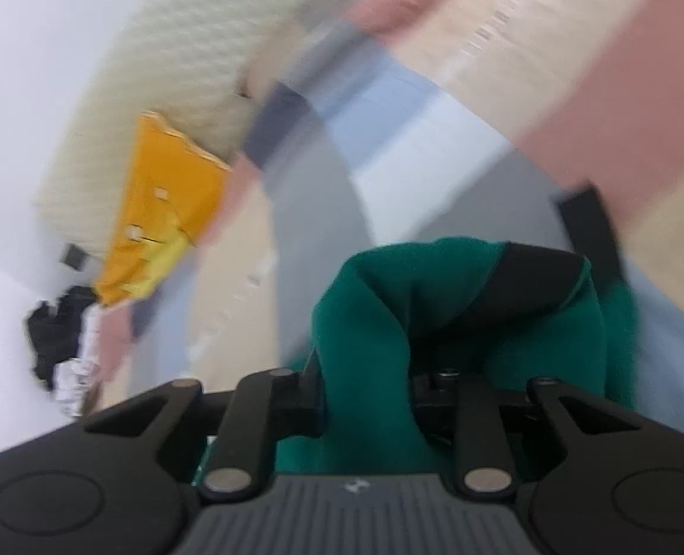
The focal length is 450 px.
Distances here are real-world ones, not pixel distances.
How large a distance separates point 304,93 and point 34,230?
126.4cm

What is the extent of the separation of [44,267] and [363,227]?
1571 millimetres

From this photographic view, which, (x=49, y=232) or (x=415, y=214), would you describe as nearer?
(x=415, y=214)

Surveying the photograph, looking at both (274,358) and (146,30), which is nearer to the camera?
(274,358)

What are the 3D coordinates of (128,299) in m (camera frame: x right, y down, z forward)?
(-0.583, 0.067, 1.104)

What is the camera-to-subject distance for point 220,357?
623mm

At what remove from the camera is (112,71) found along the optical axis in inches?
39.58

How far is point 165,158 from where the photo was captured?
3.446 feet

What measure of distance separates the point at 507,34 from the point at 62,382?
5.188ft

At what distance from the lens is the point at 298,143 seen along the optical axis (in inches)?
29.96

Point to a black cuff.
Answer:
(525, 277)

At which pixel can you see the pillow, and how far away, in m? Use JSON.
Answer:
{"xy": [161, 211], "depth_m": 1.084}

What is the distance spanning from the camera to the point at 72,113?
1.11 m

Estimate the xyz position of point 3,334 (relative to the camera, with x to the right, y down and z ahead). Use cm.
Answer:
(-130.6, 24.1, 132.3)

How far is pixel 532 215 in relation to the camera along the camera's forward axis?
0.32 metres

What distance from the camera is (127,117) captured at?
108.5cm

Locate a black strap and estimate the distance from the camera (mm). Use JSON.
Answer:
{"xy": [591, 230], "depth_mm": 252}

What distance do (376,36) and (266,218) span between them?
0.37 meters

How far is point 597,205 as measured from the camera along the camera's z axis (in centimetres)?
25.5

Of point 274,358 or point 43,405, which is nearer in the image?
point 274,358
